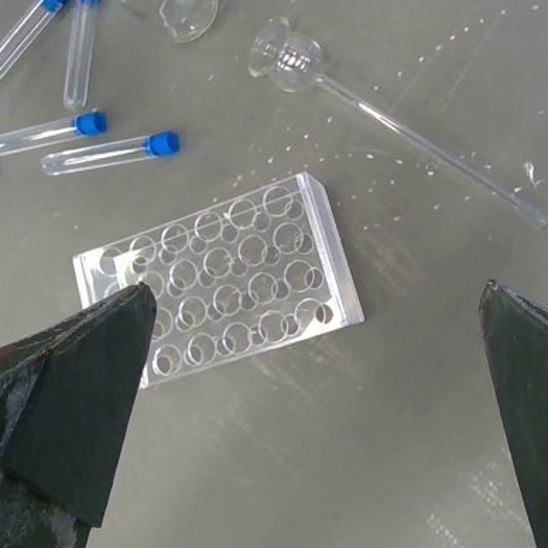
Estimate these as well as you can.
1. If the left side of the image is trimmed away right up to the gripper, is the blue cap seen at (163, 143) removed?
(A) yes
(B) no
A
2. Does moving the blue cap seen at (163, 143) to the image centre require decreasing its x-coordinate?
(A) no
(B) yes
A
